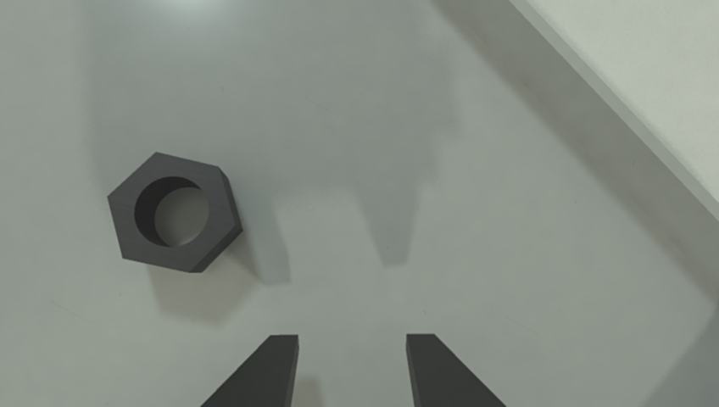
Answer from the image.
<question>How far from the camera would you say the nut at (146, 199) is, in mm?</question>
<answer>105 mm</answer>
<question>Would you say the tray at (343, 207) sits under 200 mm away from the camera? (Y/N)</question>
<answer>Y</answer>
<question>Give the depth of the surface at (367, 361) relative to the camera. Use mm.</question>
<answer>114 mm</answer>
